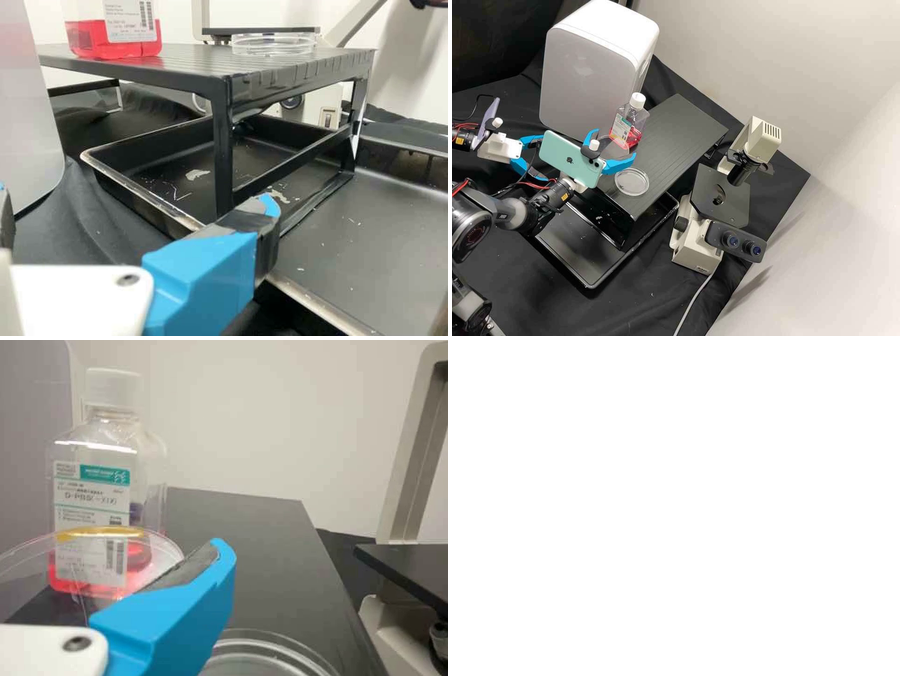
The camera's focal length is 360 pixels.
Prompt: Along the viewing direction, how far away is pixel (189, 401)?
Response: ~1025mm

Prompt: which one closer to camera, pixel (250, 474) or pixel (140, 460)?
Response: pixel (140, 460)

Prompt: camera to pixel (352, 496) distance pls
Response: ~1042mm

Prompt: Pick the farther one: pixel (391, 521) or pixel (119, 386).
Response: pixel (391, 521)

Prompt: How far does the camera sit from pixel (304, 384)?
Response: ~978mm

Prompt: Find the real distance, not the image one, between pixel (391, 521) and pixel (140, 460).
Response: ~312mm

